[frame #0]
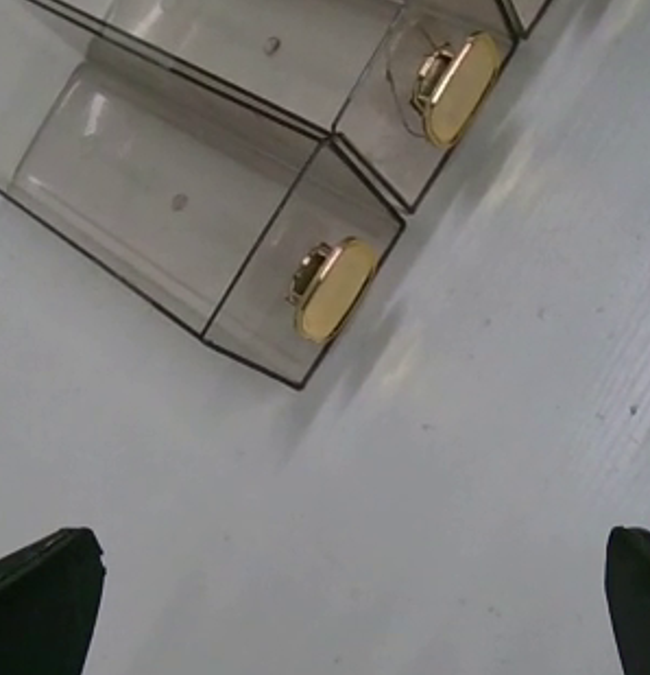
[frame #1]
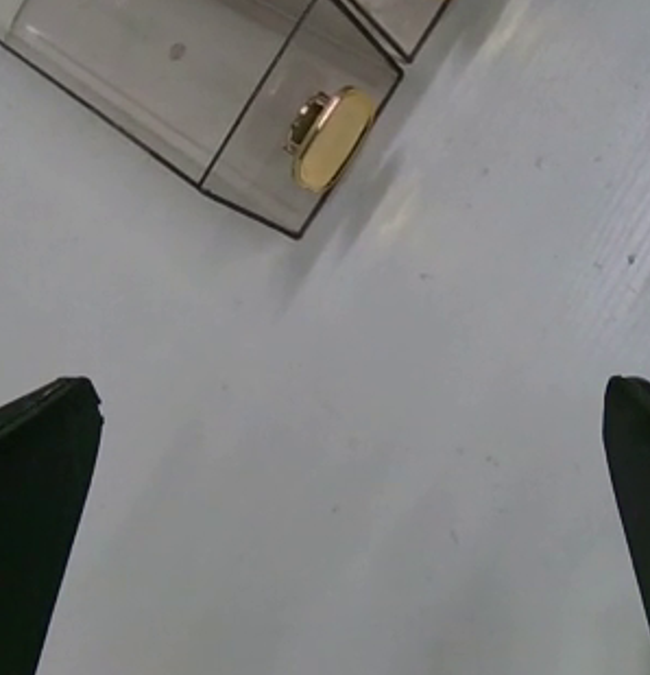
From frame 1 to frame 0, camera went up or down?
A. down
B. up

B

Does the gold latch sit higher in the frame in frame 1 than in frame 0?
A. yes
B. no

A

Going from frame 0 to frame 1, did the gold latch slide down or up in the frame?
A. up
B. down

A

